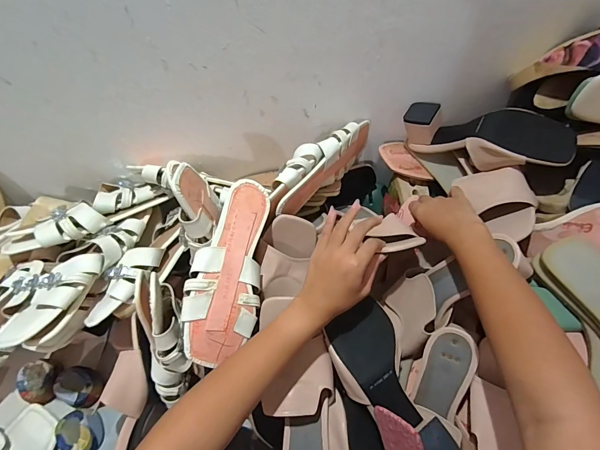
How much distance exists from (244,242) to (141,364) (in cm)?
20.7

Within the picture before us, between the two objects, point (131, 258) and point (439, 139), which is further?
point (439, 139)

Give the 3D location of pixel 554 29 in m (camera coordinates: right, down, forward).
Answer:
(0.368, -0.283, 0.490)

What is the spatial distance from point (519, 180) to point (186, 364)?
0.492 meters

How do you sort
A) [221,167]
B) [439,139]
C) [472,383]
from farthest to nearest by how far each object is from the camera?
[221,167], [439,139], [472,383]

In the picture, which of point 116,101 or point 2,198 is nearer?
point 116,101

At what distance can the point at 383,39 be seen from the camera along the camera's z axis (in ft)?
1.532

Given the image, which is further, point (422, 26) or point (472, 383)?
point (422, 26)

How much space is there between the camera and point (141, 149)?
0.582 metres

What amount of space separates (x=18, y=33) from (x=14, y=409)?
1.673 feet

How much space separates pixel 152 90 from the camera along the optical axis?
1.609ft

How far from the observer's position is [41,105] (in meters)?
0.501

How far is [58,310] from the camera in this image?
0.423m

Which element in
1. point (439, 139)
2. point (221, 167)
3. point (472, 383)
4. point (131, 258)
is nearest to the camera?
point (472, 383)

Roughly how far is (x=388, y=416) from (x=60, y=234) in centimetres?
48.2

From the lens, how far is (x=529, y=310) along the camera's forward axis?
0.299m

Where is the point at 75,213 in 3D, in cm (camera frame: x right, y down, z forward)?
(-32.2, -1.6, 50.7)

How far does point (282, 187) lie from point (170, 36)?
0.743 ft

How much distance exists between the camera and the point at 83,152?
22.87 inches

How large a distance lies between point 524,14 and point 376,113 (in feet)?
0.776

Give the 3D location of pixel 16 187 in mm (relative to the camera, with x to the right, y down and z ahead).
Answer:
(-479, -63, 600)

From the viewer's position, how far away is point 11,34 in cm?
40.6

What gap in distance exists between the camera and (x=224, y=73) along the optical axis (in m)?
0.480
